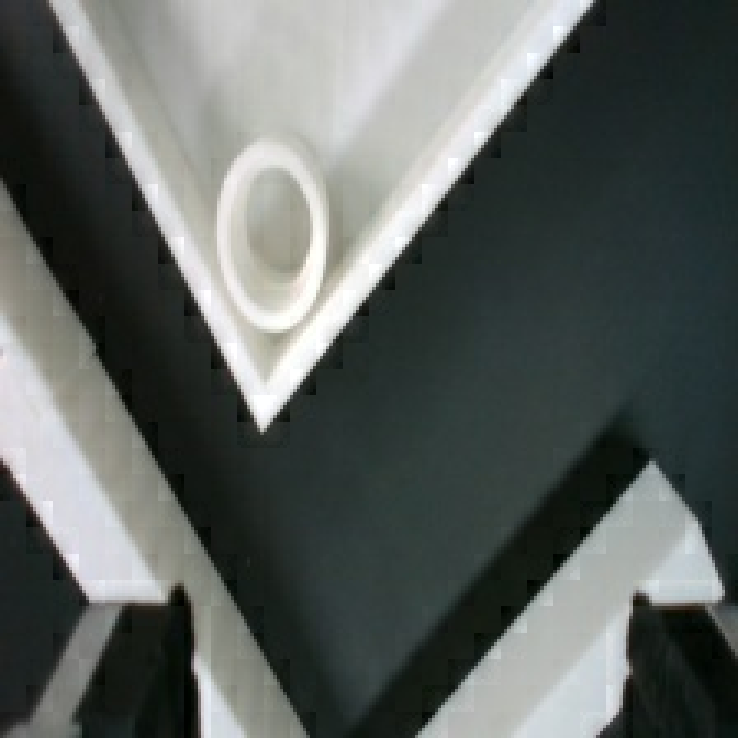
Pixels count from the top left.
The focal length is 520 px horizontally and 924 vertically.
Q1. Tell me the distance between the point at (84, 377) and the point at (406, 232). [inches] Format: JSON
A1. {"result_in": 4.6}

Q2. Compute the depth of the round socket at (271, 238) in camera coordinates. [inches] Format: JSON
A2. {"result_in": 7.2}

Q3. What is the depth value of the point at (370, 258)? [inches] Format: JSON
A3. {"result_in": 6.2}

Q4. is the point at (406, 232) behind the point at (278, 426) depth-wise
Format: JSON
A4. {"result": false}

Q5. Between the round socket at (271, 238) and the point at (278, 426), what's the distance? [inches] Format: JSON
A5. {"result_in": 1.6}

